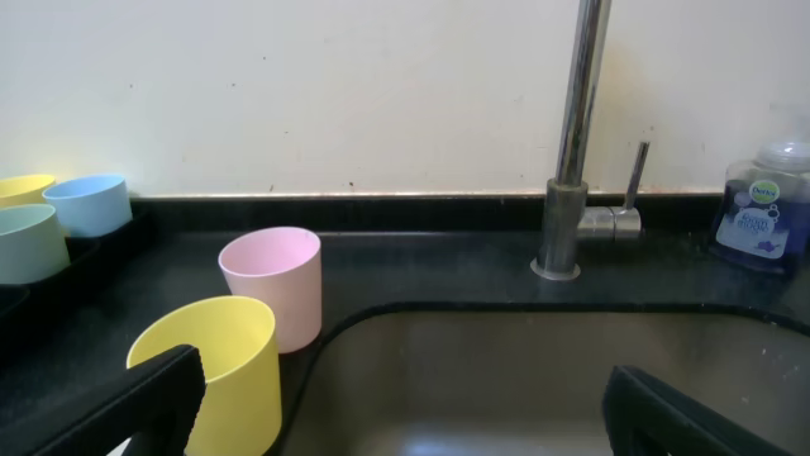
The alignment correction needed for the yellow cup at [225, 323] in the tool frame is 12 centimetres to the left and 11 centimetres down.
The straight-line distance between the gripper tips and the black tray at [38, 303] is 41 centimetres.
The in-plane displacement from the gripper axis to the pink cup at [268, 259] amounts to 12 centimetres to the left and 11 centimetres down.
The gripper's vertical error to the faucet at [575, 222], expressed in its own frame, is 11 centimetres down.
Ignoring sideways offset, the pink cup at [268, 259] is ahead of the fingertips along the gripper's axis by 23 centimetres.
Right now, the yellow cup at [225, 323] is 21 centimetres from the gripper tips.
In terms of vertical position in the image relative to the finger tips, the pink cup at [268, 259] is further up.
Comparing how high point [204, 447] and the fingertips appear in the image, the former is lower.
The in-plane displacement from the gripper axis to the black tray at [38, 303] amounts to 32 centimetres to the left and 15 centimetres down.
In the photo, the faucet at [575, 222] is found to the right of the gripper.
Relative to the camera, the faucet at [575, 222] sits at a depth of 40 centimetres.
